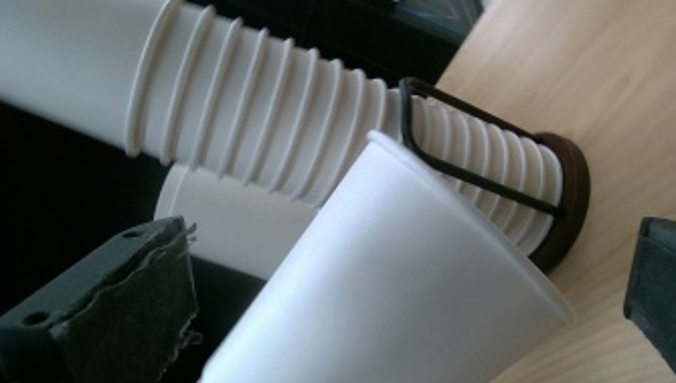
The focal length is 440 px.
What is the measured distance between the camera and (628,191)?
0.232 m

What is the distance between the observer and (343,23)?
1.497 m

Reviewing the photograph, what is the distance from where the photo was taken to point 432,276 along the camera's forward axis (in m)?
0.111

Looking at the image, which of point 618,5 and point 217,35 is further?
point 618,5

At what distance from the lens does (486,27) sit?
0.477 m

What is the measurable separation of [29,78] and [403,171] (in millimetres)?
188

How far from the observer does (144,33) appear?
21.0 centimetres

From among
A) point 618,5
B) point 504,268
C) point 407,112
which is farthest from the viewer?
point 618,5

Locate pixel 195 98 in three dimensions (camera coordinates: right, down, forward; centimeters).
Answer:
(-6.7, -4.4, 21.6)

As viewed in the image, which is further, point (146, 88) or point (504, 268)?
point (146, 88)

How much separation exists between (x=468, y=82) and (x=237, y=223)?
0.307 m

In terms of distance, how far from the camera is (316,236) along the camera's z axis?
132 mm

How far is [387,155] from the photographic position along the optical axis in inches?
4.69

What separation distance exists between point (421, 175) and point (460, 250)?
0.84 inches

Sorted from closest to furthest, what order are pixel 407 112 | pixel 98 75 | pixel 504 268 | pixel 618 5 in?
pixel 504 268 → pixel 98 75 → pixel 407 112 → pixel 618 5

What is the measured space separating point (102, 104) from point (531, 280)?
0.654ft

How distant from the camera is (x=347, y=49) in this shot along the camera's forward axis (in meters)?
1.524

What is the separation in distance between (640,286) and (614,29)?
0.876ft

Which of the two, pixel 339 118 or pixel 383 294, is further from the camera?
pixel 339 118

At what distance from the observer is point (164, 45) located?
212 millimetres

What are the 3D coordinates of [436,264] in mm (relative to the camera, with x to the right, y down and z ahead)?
(25, 19, 110)

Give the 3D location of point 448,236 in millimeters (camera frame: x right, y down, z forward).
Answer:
(28, 11, 108)

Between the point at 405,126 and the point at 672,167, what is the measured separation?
0.451 feet
